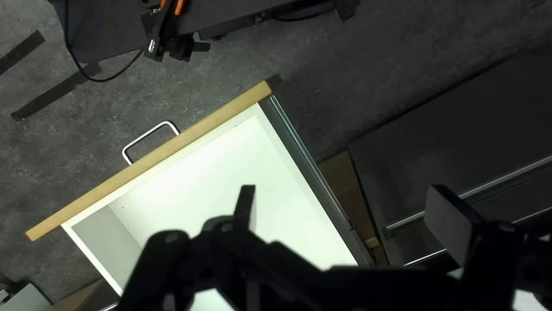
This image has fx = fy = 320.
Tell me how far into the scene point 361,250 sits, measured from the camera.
0.498 meters
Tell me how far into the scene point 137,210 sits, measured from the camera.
0.570 meters
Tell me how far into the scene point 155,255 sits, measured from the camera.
0.099 meters
